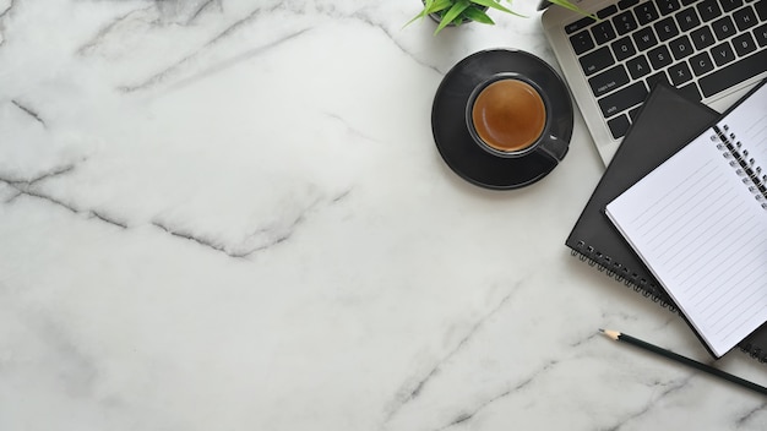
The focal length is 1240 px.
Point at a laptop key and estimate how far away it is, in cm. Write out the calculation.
Location: (623, 99)
Opposite edges: (602, 109), (646, 88)
Apparent size = √((646 - 602)² + (109 - 88)²) = 49 px
Physical size ≈ 4.1 cm
Distance from the camera = focal length × physical size / apparent size = 1240 × 4.1 / 49 = 103.8 cm
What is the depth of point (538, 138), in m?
1.012
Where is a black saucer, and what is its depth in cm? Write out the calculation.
Location: (460, 131)
Opposite edges: (468, 180), (527, 53)
Apparent size = √((527 - 468)² + (180 - 53)²) = 140 px
Physical size ≈ 11.8 cm
Distance from the camera = focal length × physical size / apparent size = 1240 × 11.8 / 140 = 104.5 cm
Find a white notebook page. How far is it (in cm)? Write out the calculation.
Location: (705, 234)
Opposite edges: (697, 138), (717, 354)
Apparent size = √((717 - 697)² + (354 - 138)²) = 217 px
Physical size ≈ 18.1 cm
Distance from the camera = focal length × physical size / apparent size = 1240 × 18.1 / 217 = 103.4 cm
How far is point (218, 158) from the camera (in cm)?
106.6
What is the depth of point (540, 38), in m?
1.055
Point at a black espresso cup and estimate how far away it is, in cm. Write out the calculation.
Location: (510, 116)
Opposite edges: (476, 87), (560, 158)
Apparent size = √((560 - 476)² + (158 - 87)²) = 110 px
Physical size ≈ 9.2 cm
Distance from the camera = focal length × physical size / apparent size = 1240 × 9.2 / 110 = 103.7 cm
